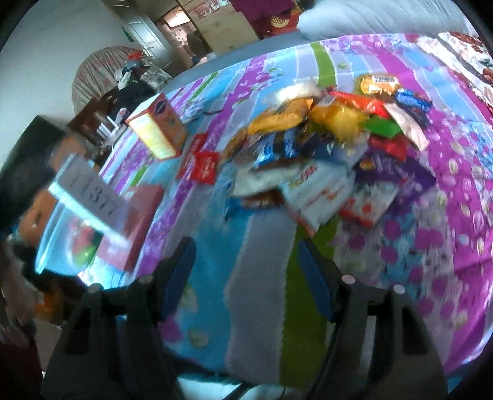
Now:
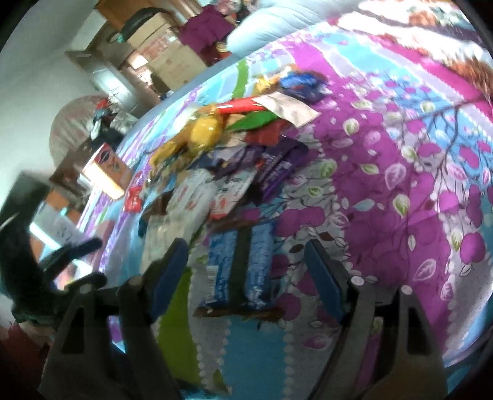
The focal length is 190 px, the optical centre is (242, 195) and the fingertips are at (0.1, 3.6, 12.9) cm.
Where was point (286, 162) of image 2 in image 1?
[417, 183]
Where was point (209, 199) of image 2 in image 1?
[348, 196]
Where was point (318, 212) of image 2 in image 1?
[439, 235]
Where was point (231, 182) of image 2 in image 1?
[375, 188]
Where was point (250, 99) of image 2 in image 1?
[373, 102]
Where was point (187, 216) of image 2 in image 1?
[324, 205]
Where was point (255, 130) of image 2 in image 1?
[383, 138]
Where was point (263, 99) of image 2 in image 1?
[390, 109]
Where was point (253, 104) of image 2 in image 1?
[380, 109]
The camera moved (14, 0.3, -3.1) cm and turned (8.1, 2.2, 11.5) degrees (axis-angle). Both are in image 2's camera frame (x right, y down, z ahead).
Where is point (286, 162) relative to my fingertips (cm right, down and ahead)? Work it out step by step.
In image 1: (417, 183)
Lens distortion: too large to triangulate
Depth: about 18.2 cm
Right of the camera: about 4.3 cm
Down from the camera: about -3.3 cm
From the fingertips = (right, down, depth) - fingertips = (4.3, -3.3, 18.2) - (0.1, 3.6, 12.9) = (4.2, -6.9, 5.3) cm
Between the fingers? no
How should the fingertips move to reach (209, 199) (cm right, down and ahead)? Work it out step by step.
In image 1: (348, 196)
Lens distortion: too large to triangulate
Depth: about 19.9 cm
Right of the camera = (x - centre x) * depth / focal length = (209 - 242) * 19.9 / 190 = -3.5 cm
Down from the camera = (y - centre y) * depth / focal length = (199 - 195) * 19.9 / 190 = 0.4 cm
From the fingertips = (right, down, depth) - fingertips = (-3.5, 0.4, 19.9) - (0.1, 3.6, 12.9) = (-3.6, -3.2, 7.0) cm
Between the fingers? no
